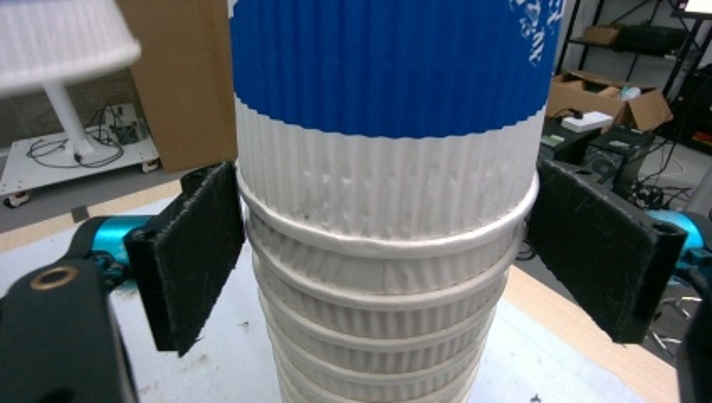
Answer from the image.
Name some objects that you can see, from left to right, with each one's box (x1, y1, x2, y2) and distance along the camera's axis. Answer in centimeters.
1. brown cardboard panel: [119, 0, 237, 171], 165.6 cm
2. black electronic device: [537, 118, 601, 165], 144.4 cm
3. cardboard box: [546, 71, 673, 131], 222.6 cm
4. brown cardboard panel: [547, 86, 625, 116], 232.4 cm
5. black metal shelf: [556, 0, 709, 96], 232.2 cm
6. black electronic device: [581, 126, 653, 198], 142.1 cm
7. cardboard box: [583, 24, 625, 45], 265.5 cm
8. brown cardboard panel: [628, 91, 673, 131], 210.4 cm

